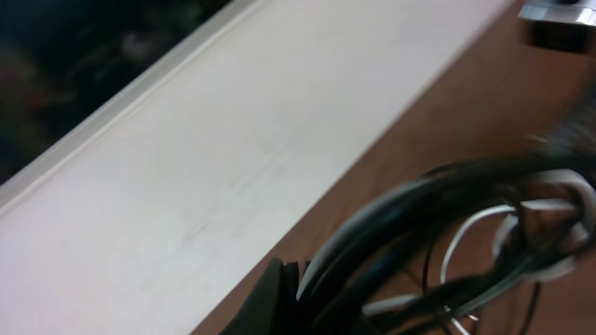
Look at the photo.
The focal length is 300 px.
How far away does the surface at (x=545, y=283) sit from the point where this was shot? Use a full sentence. The z-distance from the camera to the surface at (x=545, y=283) is 13.1 inches.
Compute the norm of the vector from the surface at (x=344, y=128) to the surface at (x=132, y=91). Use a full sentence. As the crow flies, the surface at (x=344, y=128) to the surface at (x=132, y=91) is 14.9 inches.
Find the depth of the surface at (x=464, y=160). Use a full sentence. The range from the camera to the surface at (x=464, y=160) is 20.0 inches.
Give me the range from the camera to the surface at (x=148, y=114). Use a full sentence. The camera sees the surface at (x=148, y=114) at a depth of 16.9 inches.
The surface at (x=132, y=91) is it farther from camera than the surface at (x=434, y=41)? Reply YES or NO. NO.
